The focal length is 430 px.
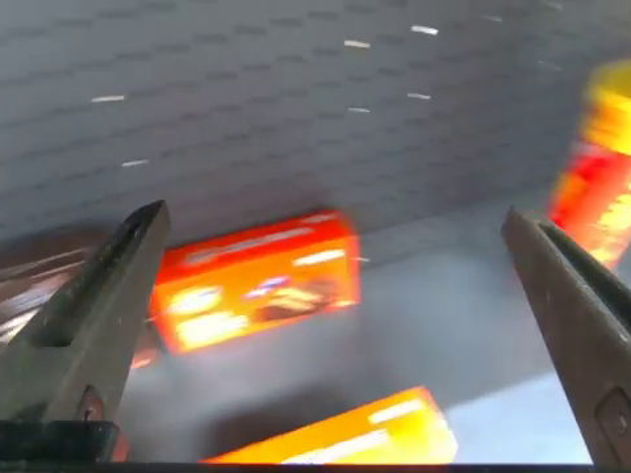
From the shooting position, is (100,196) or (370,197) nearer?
(100,196)

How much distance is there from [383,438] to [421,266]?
0.772 ft

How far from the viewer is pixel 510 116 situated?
1.384ft

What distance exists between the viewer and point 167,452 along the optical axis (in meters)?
0.334

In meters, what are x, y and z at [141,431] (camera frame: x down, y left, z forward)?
(0.161, 0.143, 0.346)

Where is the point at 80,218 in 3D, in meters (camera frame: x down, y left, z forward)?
(-0.014, 0.184, 0.330)

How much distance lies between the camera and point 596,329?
8.5cm

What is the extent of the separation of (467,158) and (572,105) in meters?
0.121

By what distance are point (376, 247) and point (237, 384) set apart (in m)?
0.192

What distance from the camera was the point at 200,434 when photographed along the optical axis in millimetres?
343

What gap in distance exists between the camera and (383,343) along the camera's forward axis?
0.393m

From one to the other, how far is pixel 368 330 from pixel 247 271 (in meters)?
0.129

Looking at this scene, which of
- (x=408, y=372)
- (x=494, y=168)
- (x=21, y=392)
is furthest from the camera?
(x=494, y=168)

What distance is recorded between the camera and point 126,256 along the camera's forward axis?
98 millimetres

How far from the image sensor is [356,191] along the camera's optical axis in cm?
40.7

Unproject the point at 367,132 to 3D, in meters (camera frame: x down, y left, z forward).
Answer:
(-0.090, -0.045, 0.373)

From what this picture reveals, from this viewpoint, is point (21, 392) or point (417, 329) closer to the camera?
point (21, 392)

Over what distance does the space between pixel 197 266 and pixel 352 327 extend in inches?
6.10

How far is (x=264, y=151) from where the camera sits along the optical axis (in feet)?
1.154

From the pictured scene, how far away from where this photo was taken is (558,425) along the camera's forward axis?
338 mm

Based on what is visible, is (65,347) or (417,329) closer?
(65,347)

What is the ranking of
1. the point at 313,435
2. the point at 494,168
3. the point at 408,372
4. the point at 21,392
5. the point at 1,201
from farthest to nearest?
the point at 494,168 → the point at 408,372 → the point at 1,201 → the point at 313,435 → the point at 21,392

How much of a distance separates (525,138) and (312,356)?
30.9 centimetres
